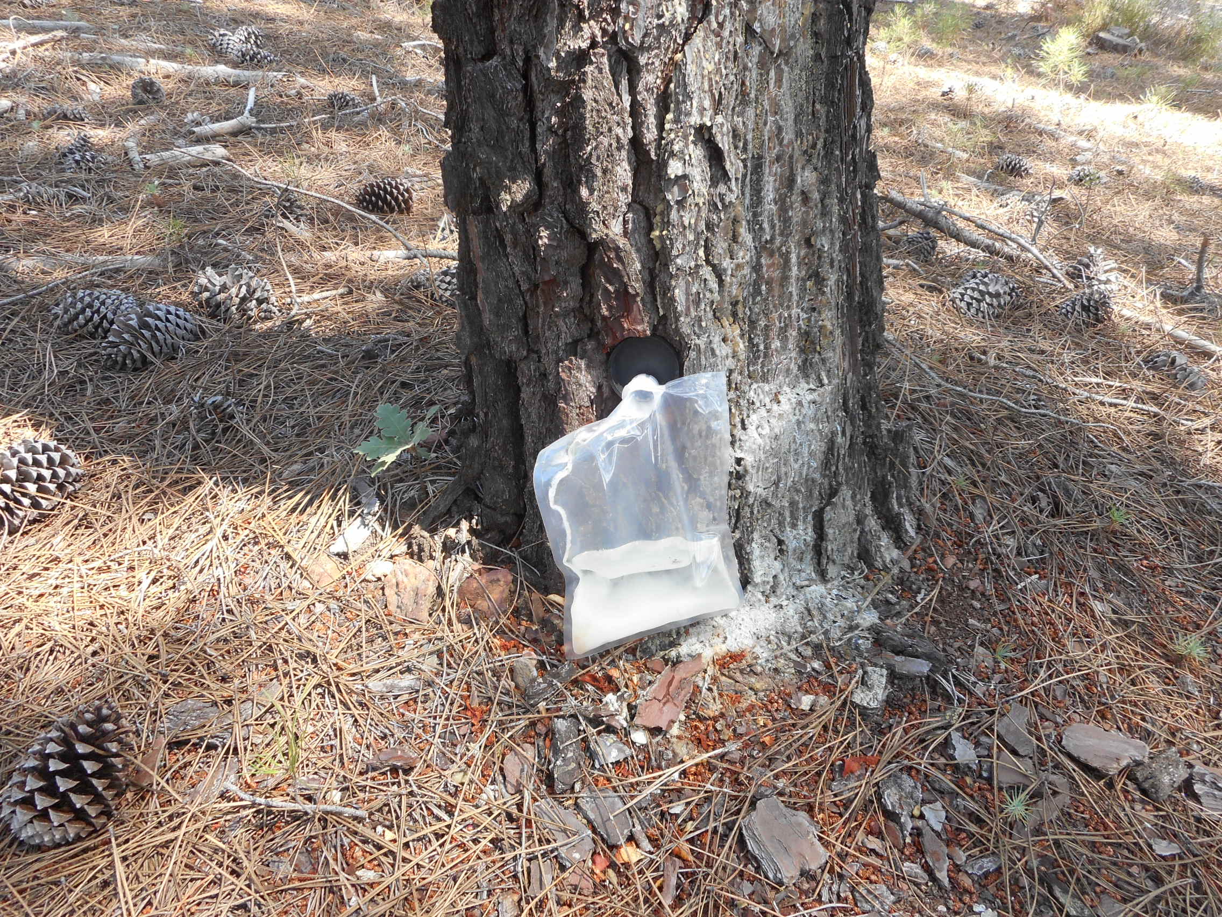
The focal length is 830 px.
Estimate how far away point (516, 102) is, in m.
0.645
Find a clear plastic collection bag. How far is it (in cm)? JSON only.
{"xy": [641, 513], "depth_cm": 74.2}
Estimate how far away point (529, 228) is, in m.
0.679
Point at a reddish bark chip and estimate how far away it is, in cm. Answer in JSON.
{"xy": [668, 695], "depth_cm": 72.2}
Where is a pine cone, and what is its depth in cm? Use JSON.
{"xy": [148, 336], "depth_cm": 108.2}
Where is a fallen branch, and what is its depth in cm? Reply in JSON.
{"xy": [326, 198], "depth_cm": 141.9}
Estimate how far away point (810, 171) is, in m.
0.679
